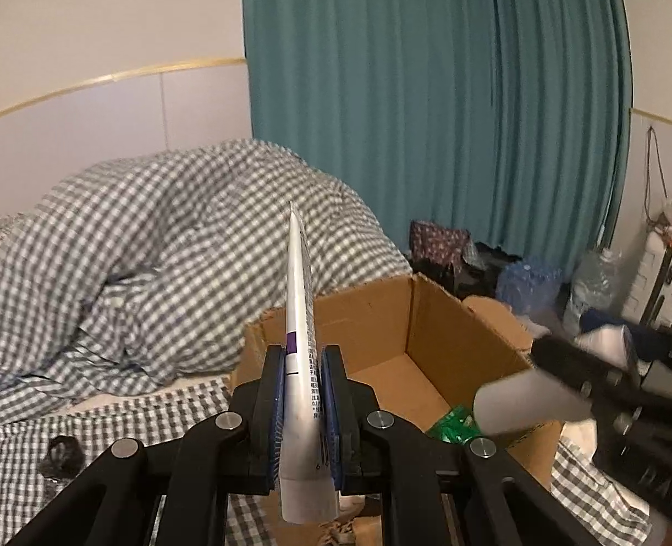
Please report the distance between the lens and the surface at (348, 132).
Around 149.6 cm.
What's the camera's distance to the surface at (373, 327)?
46.9 cm or so.
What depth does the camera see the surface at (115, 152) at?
The depth is 98.3 cm.
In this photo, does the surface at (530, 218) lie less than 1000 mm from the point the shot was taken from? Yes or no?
no
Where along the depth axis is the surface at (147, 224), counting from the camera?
Maybe 42.0 cm.
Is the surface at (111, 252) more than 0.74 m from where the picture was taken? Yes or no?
no
